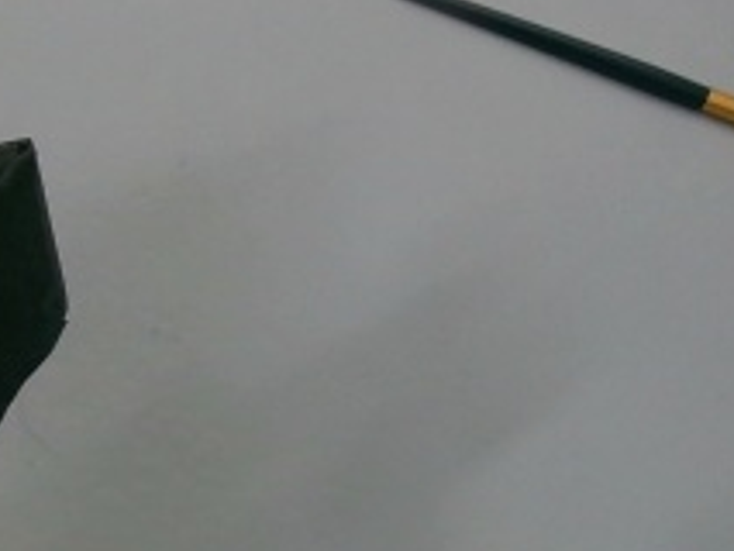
Question: Is it the case that pixel (356, 8) is closer to the camera than pixel (284, 208)? Reply YES or NO.
Answer: NO

Question: How much is the distance from pixel (373, 266) to pixel (246, 111)?
Answer: 6.3cm

Question: What's the distance from my viewpoint to pixel (601, 504)?
Answer: 16.9cm

Question: How far does the camera sit from pixel (425, 421)?
Answer: 17.4cm

Question: Work out how far pixel (356, 8) is from pixel (284, 208).
Answer: 8.7cm

